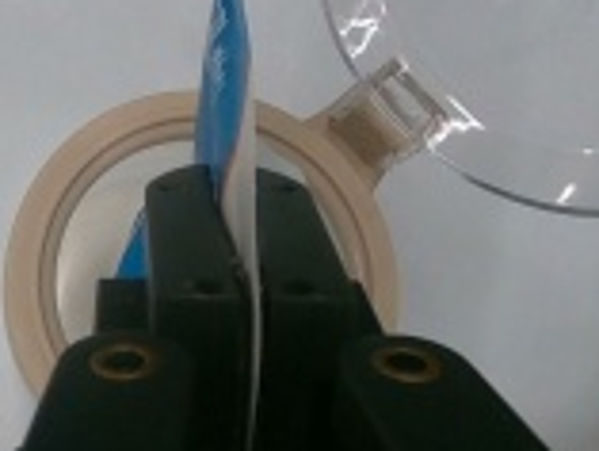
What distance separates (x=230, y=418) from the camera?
0.088m

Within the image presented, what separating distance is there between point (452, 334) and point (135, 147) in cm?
15.2

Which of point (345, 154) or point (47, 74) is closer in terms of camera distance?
point (345, 154)

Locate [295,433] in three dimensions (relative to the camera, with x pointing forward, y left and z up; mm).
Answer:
(90, 1, -22)

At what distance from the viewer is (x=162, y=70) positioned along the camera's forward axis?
0.877 ft

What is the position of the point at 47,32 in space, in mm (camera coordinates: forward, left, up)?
(257, 80, 62)

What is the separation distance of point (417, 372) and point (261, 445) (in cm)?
2.0

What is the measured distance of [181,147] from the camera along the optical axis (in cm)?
17.3

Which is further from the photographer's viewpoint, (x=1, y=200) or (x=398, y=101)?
(x=1, y=200)

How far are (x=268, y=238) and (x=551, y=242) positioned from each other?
218mm

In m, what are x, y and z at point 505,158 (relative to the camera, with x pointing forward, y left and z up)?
(0.159, -0.036, 0.012)

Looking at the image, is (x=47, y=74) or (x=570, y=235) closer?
(x=47, y=74)

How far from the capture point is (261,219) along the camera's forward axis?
110 millimetres

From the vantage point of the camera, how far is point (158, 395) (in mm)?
73

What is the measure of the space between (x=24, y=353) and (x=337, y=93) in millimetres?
166

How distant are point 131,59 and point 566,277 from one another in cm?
16.5

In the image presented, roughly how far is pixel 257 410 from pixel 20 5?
0.208 m

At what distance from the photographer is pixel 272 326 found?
3.49 inches

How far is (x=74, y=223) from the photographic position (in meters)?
0.164

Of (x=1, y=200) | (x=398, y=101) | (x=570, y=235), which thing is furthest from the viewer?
(x=570, y=235)

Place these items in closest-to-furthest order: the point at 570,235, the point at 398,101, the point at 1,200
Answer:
the point at 398,101 < the point at 1,200 < the point at 570,235

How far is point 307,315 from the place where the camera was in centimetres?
8.9

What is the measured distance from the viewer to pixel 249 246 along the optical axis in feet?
0.324
